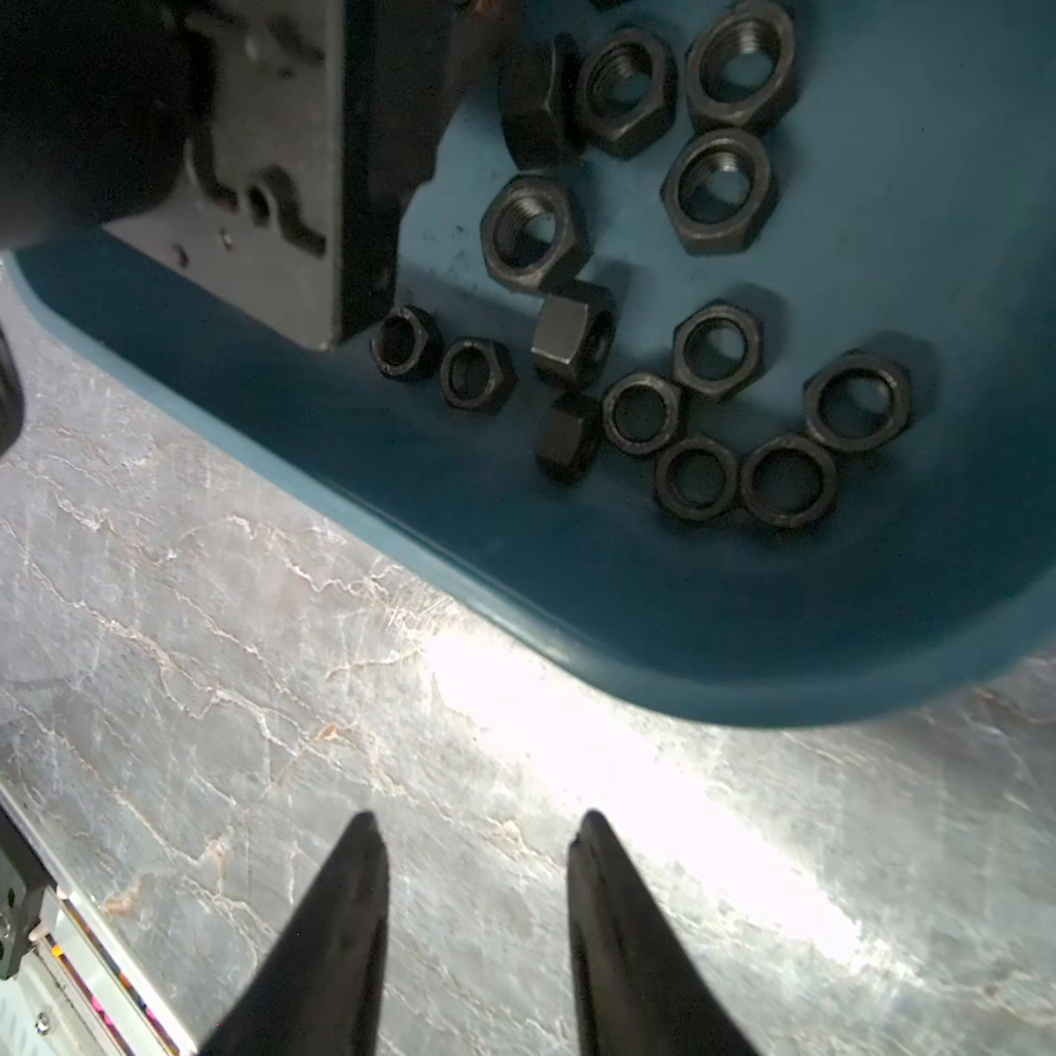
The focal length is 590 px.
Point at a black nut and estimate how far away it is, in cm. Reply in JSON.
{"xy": [529, 261], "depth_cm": 14.9}
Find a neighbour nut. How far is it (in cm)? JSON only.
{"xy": [575, 317], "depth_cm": 12.9}
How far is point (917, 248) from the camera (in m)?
0.113
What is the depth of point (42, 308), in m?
0.145
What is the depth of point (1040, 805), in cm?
11.3
